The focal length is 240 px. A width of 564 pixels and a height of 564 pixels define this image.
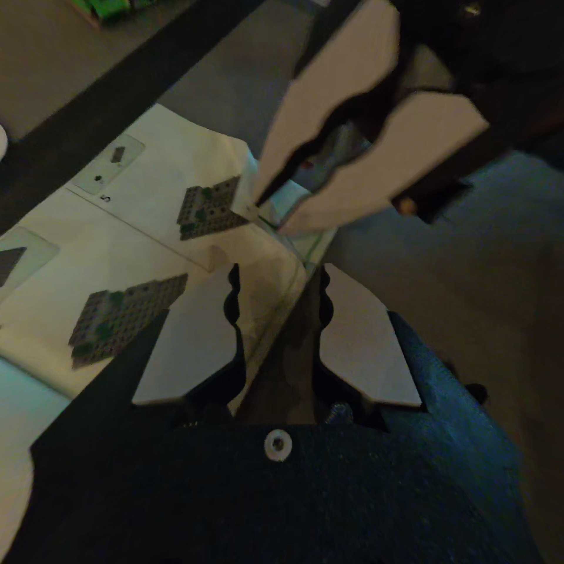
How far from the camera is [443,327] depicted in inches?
7.13

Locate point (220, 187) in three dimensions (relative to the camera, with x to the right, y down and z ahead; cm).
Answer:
(-4.7, -7.2, 18.2)

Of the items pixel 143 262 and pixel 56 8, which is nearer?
pixel 143 262

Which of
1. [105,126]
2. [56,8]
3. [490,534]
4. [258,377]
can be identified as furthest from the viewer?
[56,8]

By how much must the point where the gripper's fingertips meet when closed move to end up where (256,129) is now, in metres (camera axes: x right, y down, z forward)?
(-0.021, -0.123, 0.061)

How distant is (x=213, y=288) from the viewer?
4.03 inches

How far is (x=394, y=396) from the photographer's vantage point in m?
0.06

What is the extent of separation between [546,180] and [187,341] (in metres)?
0.37

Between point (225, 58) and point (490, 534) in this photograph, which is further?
point (225, 58)

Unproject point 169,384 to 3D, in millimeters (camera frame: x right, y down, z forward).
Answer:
(-30, 28, 64)

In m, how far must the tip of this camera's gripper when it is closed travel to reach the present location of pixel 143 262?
0.09

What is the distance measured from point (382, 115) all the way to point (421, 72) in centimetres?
2.3

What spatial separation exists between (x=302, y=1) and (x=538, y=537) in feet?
1.65

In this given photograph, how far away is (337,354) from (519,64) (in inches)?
4.54

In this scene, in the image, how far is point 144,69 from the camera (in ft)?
0.67

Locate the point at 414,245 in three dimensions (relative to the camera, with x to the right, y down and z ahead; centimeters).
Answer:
(11.1, -3.0, 19.7)

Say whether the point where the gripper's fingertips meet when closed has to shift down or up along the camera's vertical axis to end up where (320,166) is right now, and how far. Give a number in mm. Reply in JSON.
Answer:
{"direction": "up", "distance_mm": 89}

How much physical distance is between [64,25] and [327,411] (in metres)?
0.38

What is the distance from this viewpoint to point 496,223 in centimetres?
21.7

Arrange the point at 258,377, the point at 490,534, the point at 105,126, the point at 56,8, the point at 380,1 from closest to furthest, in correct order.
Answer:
the point at 490,534, the point at 380,1, the point at 258,377, the point at 105,126, the point at 56,8

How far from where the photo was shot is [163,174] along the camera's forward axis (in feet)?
0.58

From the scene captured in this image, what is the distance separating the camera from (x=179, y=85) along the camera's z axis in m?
0.20

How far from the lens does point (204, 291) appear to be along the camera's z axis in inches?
3.95

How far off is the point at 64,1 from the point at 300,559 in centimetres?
39.4

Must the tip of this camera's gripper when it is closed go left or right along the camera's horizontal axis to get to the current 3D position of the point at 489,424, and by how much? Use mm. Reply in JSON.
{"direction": "right", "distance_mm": 53}

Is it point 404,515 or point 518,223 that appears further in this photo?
point 518,223

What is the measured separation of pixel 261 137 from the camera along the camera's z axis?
0.667ft
